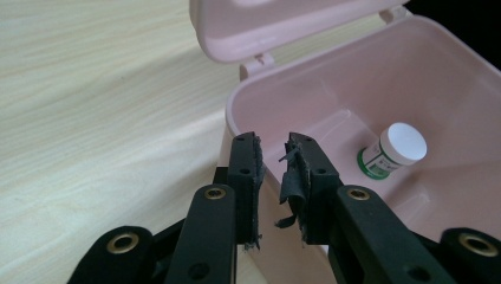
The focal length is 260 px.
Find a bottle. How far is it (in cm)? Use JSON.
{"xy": [398, 148], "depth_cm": 23.2}
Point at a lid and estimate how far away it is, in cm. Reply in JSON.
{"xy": [242, 26], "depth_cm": 14.0}
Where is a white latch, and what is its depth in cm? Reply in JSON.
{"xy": [261, 63], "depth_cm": 14.1}
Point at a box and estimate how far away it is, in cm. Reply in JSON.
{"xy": [404, 75], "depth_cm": 25.3}
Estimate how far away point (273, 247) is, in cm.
15.4
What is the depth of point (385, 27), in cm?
20.4
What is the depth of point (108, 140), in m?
0.237
